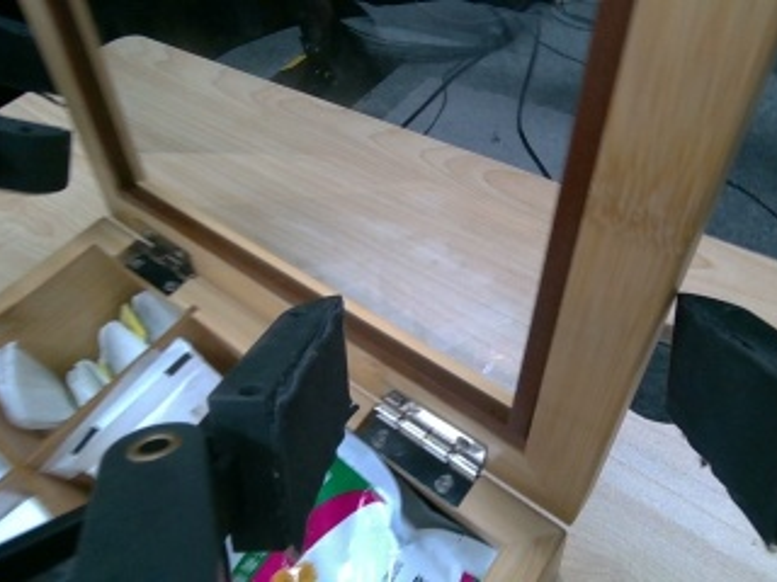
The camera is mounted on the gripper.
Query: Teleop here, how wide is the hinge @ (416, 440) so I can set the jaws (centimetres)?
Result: ~1.8 centimetres
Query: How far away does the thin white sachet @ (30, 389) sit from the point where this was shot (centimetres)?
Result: ~20.2 centimetres
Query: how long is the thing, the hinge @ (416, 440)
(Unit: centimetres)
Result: ~3.8 centimetres
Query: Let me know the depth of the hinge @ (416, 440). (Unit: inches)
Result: ~6.2 inches
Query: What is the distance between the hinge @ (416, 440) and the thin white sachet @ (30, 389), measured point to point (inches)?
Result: ~6.3 inches
